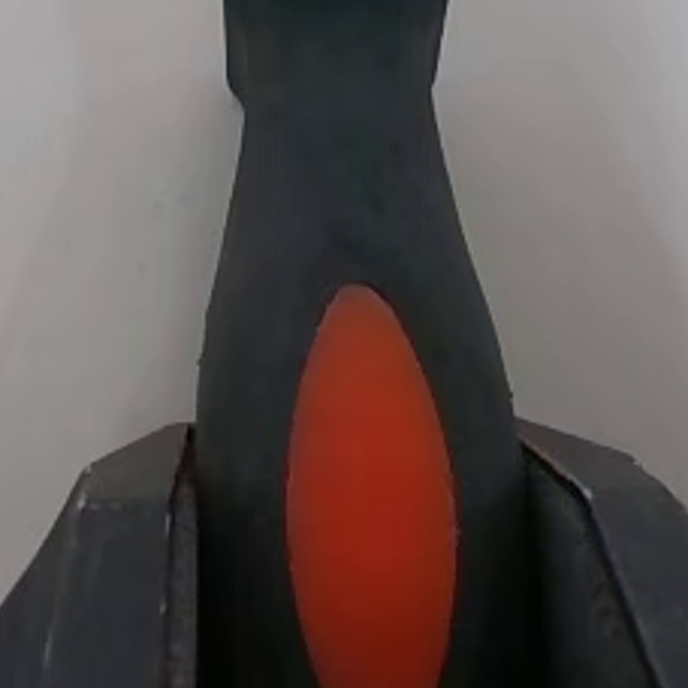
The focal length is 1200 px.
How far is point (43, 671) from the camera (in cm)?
6.4
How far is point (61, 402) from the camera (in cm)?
10.6
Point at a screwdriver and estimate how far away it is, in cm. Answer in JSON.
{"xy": [363, 496], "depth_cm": 7.6}
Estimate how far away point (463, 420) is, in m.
0.079
